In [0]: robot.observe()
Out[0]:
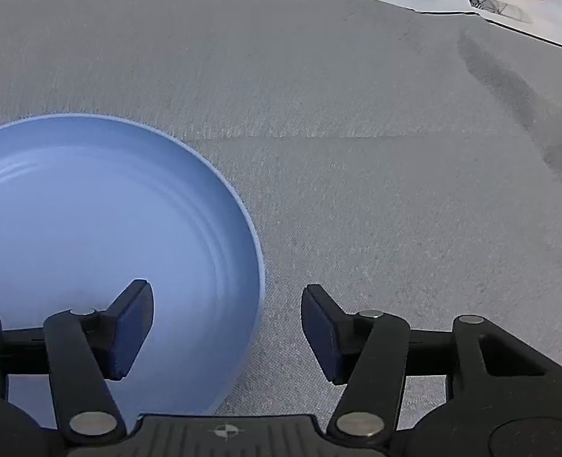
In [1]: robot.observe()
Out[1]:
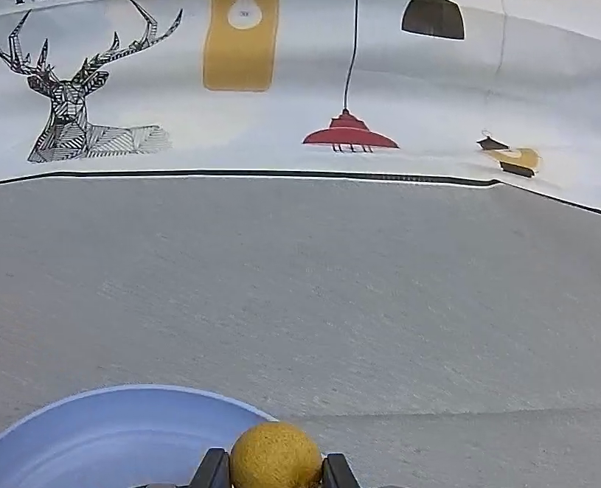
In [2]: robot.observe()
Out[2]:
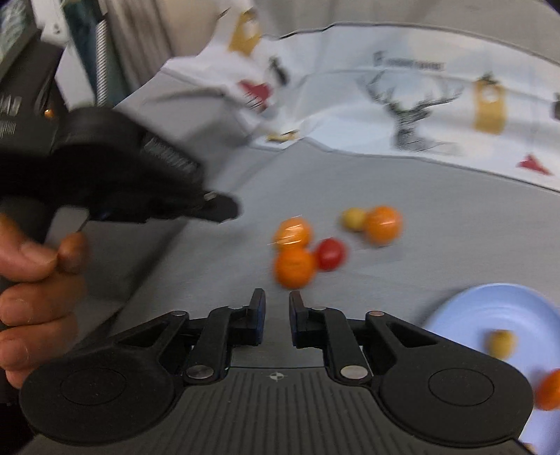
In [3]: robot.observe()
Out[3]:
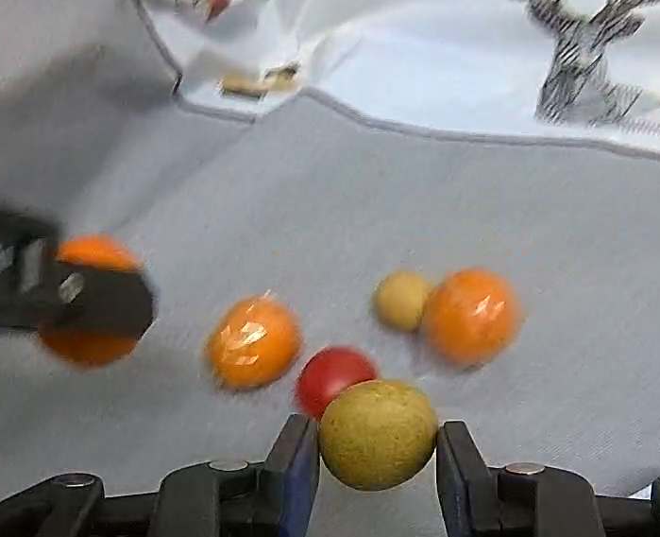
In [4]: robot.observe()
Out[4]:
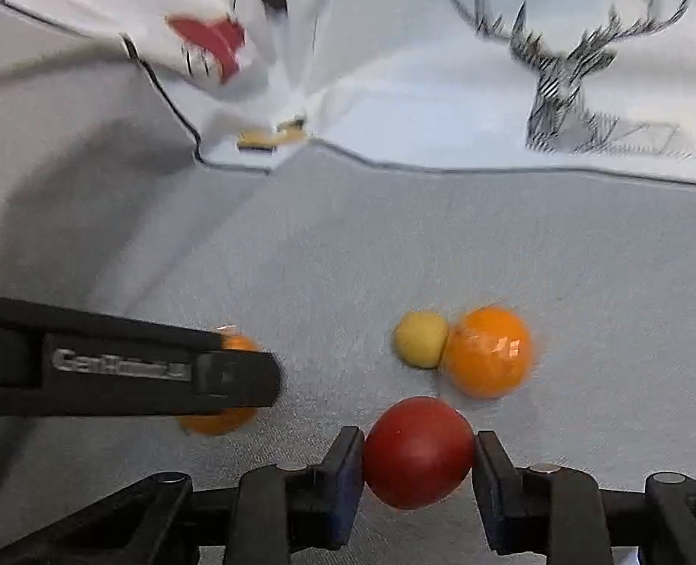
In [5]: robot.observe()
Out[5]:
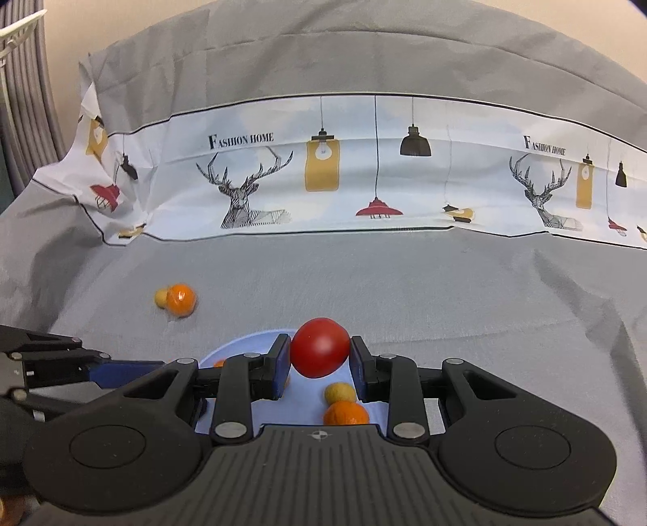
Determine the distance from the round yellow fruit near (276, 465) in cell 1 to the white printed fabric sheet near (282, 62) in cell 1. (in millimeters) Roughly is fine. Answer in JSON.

{"result_mm": 408}

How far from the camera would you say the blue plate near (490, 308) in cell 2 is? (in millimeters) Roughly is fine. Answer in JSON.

{"result_mm": 168}

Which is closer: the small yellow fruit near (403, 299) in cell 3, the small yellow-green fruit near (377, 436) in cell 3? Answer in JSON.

{"result": "small yellow-green fruit"}

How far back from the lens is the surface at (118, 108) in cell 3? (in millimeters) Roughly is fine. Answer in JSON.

{"result_mm": 421}

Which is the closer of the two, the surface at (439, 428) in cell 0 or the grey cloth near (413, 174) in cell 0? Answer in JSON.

{"result": "surface at (439, 428) in cell 0"}

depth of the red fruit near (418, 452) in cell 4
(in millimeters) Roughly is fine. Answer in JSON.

{"result_mm": 129}

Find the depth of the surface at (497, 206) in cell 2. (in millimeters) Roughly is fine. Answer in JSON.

{"result_mm": 247}

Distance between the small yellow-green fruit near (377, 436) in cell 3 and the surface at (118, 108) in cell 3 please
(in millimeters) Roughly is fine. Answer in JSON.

{"result_mm": 344}

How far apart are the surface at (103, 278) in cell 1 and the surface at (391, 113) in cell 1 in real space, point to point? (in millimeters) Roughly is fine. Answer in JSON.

{"result_mm": 297}

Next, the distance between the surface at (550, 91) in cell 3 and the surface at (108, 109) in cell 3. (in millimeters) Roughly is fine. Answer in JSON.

{"result_mm": 287}

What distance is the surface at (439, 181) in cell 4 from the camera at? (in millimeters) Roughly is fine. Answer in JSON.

{"result_mm": 353}

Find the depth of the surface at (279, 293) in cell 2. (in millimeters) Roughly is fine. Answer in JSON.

{"result_mm": 242}

